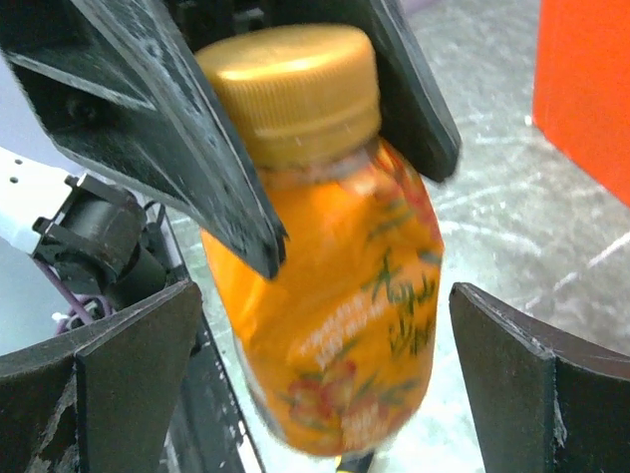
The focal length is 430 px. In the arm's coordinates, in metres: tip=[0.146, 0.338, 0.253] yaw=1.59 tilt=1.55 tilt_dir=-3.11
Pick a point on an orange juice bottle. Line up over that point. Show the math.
Orange juice bottle: at (332, 323)
Where the gripper would land: (325, 292)
Error right in the image ≈ 0.012 m
Error up in the image ≈ -0.032 m
Image right, in the arm's axes = (cos(yaw), sin(yaw)) = (cos(1.59), sin(1.59)) = (-0.019, 1.000)
Image up, in the arm's axes = (-sin(yaw), cos(yaw)) = (-1.000, -0.019)
Move = error right × image right + error up × image up = 0.012 × (-0.019, 1.000) + (-0.032) × (-1.000, -0.019) = (0.032, 0.013) m
New position = tip + move = (0.146, 0.338) + (0.032, 0.013) = (0.178, 0.351) m
Length of the move = √(0.032² + 0.013²) = 0.035 m
Already lined up (within 0.02 m)? 0.035 ≥ 0.02, so no
